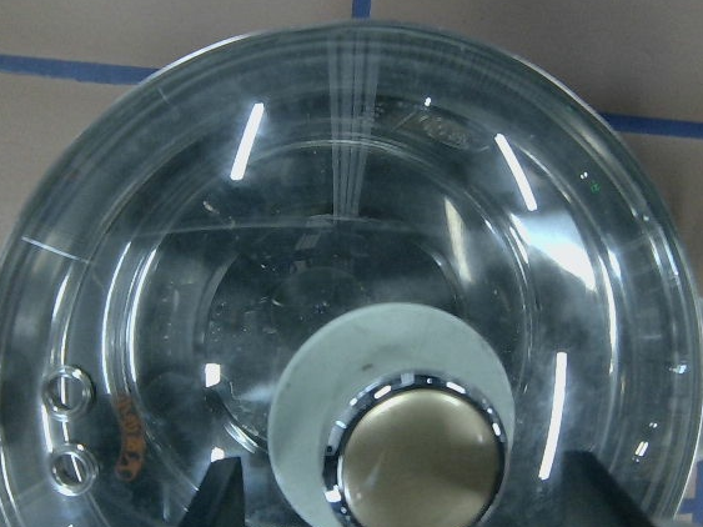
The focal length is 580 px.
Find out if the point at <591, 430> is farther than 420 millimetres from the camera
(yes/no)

No

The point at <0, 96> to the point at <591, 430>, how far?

315 millimetres

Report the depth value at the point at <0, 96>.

290 millimetres

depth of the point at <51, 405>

185 millimetres

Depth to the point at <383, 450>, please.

134 millimetres

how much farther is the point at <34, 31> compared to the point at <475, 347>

126 millimetres

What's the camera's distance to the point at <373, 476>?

134 millimetres

